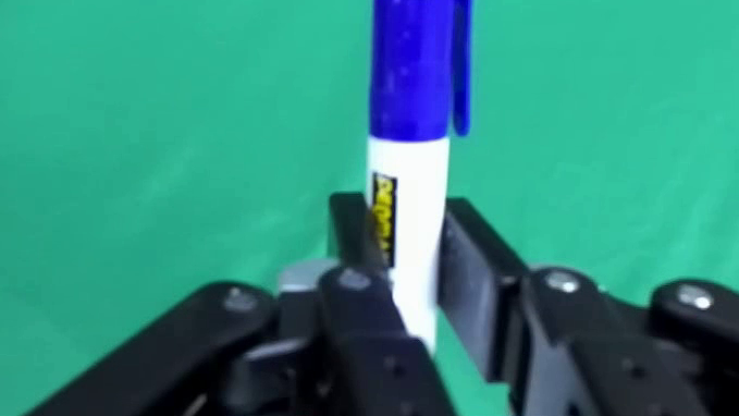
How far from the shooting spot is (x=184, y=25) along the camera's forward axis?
17.77 inches

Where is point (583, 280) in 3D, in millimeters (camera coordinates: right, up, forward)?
(34, -11, 136)

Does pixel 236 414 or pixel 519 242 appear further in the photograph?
pixel 519 242

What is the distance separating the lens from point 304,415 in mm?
127

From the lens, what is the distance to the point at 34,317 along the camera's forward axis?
0.367 m

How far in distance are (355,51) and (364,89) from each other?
1.04 inches

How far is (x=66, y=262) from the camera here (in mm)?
380

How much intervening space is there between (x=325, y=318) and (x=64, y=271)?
296mm

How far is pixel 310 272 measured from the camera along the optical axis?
141 mm

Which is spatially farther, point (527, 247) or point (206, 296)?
point (527, 247)

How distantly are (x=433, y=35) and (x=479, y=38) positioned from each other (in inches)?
13.35

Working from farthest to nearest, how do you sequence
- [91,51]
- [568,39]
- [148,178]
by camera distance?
[568,39] → [91,51] → [148,178]

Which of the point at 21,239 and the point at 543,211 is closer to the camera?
the point at 21,239

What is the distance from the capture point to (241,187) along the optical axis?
0.414m

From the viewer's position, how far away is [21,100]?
0.412 meters

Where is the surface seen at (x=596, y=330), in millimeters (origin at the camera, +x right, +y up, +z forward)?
(30, -16, 115)

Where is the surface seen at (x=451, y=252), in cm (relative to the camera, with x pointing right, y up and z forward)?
(1.6, -0.9, 16.5)

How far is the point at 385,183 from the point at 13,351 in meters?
0.268

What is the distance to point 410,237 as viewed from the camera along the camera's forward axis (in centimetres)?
16.4

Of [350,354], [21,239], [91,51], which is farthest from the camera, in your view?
[91,51]

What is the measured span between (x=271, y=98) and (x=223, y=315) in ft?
1.099

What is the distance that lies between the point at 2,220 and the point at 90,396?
323 millimetres

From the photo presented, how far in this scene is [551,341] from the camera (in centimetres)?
11.3
